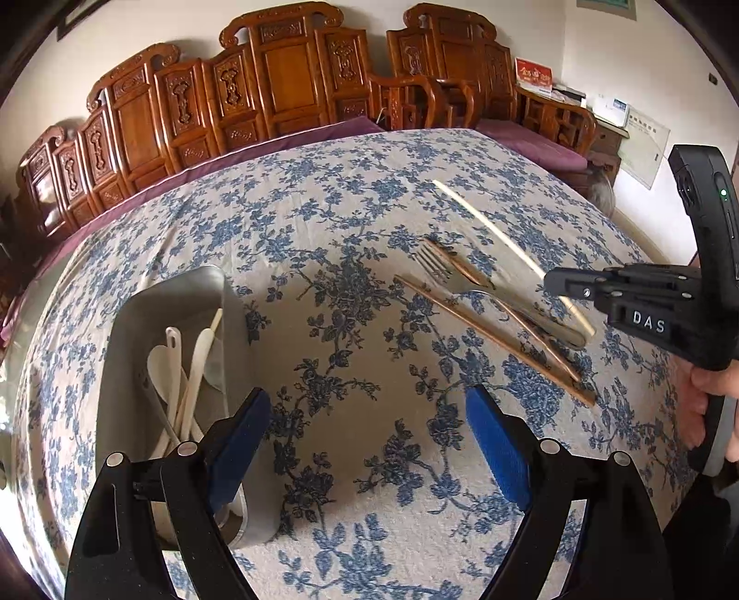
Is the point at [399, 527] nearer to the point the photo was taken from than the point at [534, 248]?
Yep
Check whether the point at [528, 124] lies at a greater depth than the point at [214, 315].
Yep
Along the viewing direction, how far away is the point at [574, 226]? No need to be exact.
Approx. 31 centimetres
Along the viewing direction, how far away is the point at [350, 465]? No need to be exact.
Approx. 16 centimetres
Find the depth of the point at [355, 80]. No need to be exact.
Approx. 90 centimetres
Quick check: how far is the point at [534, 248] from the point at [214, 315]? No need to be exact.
Approx. 34 centimetres
